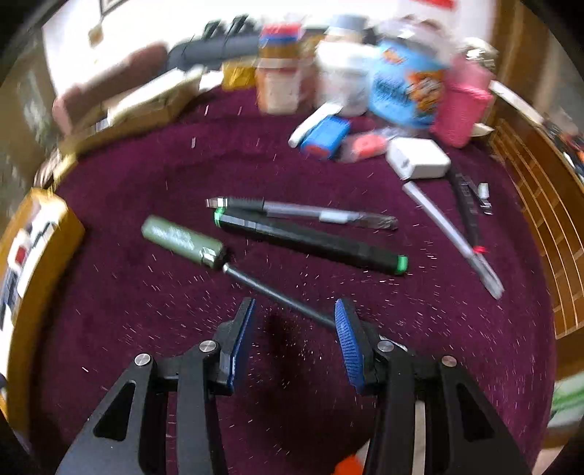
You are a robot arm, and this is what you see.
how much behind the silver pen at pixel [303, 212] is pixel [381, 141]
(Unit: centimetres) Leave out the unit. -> 4.9
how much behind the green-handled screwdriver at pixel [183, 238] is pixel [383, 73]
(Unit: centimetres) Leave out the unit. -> 3.7
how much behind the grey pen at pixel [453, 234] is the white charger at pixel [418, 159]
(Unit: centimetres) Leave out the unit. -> 2.5
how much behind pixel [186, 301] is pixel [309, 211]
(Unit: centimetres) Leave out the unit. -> 3.4
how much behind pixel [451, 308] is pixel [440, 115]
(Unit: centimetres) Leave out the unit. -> 8.3
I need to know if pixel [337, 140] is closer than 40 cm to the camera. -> Yes
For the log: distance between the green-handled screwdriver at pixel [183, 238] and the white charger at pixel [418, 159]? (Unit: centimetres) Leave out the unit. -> 23.1
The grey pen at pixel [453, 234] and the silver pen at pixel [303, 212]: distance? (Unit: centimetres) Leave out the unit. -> 13.8
